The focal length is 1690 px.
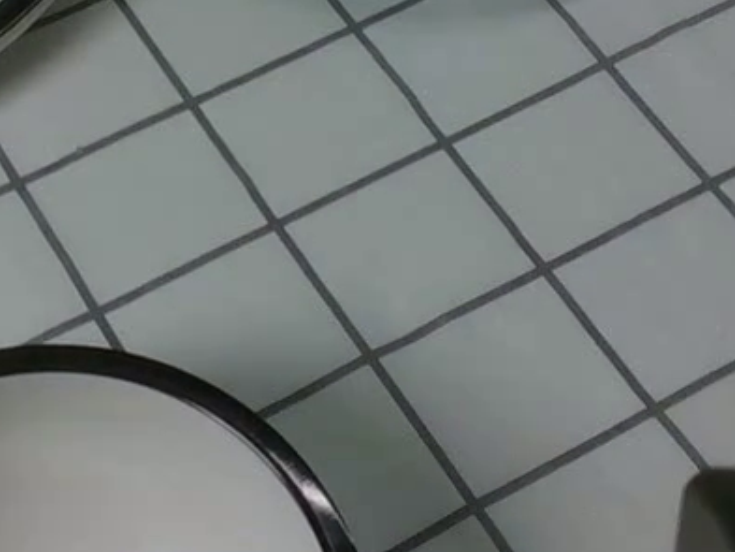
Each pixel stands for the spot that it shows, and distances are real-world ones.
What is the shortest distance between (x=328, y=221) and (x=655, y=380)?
0.081m

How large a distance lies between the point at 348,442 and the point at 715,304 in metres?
0.093

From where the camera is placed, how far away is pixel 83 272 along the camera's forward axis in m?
0.386

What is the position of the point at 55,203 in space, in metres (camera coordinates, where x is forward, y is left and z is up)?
(0.394, 0.073, 0.017)

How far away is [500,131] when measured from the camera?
1.374 feet

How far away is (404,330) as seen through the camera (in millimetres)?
389

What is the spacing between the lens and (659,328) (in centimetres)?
39.7

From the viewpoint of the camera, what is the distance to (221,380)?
0.377 m

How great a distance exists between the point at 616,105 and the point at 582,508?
10.7 centimetres

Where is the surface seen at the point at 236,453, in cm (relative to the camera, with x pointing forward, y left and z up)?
(31.4, 2.4, -3.3)

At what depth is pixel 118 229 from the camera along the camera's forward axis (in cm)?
39.2

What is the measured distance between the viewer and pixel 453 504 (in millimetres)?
370

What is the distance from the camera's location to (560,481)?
0.375m

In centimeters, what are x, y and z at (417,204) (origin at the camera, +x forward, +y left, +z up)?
(40.6, -1.2, 1.7)

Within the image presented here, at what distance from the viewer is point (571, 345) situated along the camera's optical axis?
39.2cm

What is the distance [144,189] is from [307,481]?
112 millimetres

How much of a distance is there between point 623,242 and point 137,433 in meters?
0.140
